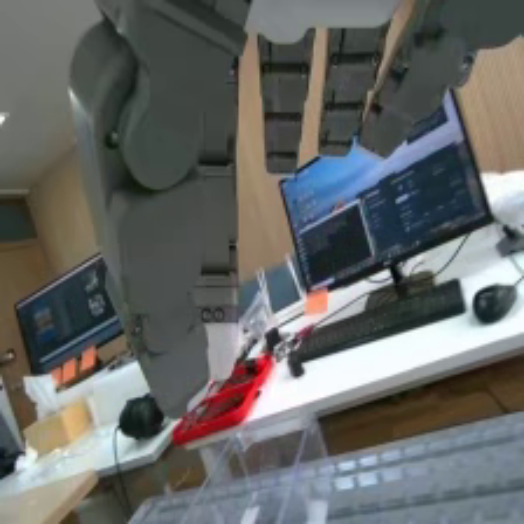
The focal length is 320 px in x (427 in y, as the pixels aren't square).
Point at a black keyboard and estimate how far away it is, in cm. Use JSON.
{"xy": [445, 300], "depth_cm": 73.5}
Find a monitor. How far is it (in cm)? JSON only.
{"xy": [363, 214], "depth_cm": 97.4}
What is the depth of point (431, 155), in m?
0.874
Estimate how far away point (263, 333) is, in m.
1.169
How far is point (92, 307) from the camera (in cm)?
180.7
